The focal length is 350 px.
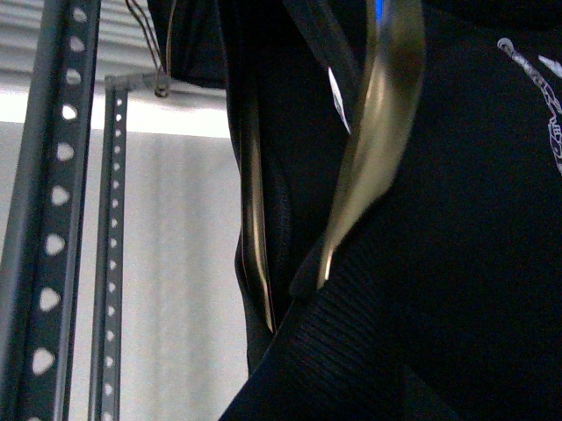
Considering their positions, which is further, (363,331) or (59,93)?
(59,93)

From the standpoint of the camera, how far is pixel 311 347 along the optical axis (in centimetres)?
6.8

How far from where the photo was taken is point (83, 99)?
1.300ft

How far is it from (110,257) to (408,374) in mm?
926

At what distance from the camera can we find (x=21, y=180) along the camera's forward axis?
327mm

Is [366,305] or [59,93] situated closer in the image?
[366,305]

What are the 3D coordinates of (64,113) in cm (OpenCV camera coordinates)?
(-23.5, -11.1, 37.8)

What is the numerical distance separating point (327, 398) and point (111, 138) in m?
0.97

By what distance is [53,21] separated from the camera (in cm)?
40.3

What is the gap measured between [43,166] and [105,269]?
58.5 cm

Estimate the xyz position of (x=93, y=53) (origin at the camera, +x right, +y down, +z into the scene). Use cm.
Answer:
(-23.0, -20.0, 42.7)

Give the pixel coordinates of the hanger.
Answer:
(380, 140)

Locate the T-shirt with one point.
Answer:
(457, 264)

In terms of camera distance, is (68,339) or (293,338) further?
(68,339)

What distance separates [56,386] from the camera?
0.953ft

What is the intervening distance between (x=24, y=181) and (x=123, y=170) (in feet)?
2.00

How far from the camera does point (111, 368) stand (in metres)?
0.82

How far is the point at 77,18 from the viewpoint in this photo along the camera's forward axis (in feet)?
1.40

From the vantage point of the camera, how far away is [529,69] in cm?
26.0
